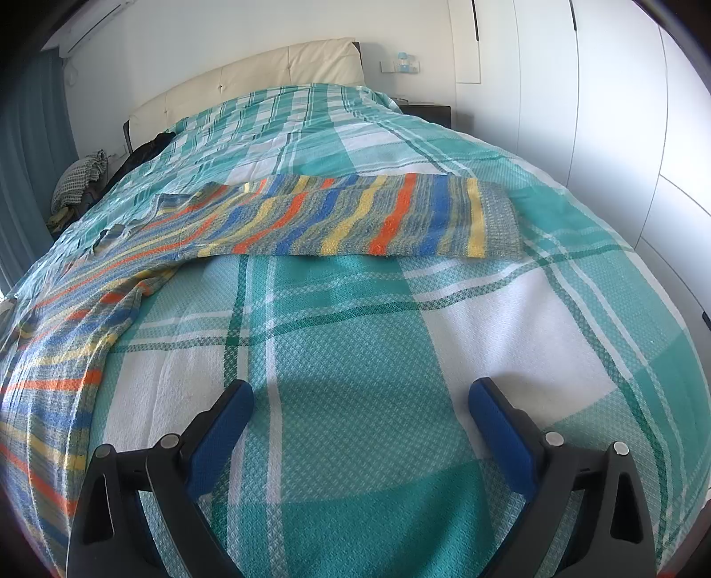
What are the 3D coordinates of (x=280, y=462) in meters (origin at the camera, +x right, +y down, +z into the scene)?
(-0.026, 0.052, 0.077)

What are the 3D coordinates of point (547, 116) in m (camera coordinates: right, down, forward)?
(0.736, -0.747, 0.689)

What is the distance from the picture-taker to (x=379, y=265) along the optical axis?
140 mm

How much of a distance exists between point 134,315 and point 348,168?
236mm

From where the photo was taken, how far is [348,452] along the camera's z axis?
0.078 metres

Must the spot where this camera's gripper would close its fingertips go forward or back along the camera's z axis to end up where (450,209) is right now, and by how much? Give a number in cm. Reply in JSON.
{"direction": "forward", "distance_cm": 4.1}

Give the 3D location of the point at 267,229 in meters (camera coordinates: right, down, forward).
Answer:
(-0.066, -0.054, 0.181)

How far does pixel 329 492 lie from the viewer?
2.74 inches

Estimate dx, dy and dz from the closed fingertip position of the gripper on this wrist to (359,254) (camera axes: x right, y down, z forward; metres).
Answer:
(-0.002, -0.065, 0.020)

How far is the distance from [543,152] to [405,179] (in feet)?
3.469

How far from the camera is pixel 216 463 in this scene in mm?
65

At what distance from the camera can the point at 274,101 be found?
103.1 centimetres

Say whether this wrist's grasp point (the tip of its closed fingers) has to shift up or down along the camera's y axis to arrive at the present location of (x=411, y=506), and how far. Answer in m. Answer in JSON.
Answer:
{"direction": "down", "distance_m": 0.022}

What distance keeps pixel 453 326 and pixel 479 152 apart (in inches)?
10.21

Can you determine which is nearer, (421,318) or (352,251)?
(421,318)

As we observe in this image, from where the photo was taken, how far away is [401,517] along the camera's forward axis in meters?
0.062

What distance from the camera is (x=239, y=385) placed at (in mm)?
89

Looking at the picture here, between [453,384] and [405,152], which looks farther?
[405,152]

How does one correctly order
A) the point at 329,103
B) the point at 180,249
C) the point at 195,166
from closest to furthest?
1. the point at 180,249
2. the point at 195,166
3. the point at 329,103

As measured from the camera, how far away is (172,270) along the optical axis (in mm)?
174

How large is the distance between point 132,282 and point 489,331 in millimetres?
239

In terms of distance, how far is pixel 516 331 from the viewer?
9.9 cm

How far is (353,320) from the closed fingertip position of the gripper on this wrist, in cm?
3.3

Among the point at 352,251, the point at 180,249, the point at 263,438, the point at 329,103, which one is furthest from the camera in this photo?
the point at 329,103

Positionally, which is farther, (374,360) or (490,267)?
(490,267)

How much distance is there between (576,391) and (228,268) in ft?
0.645
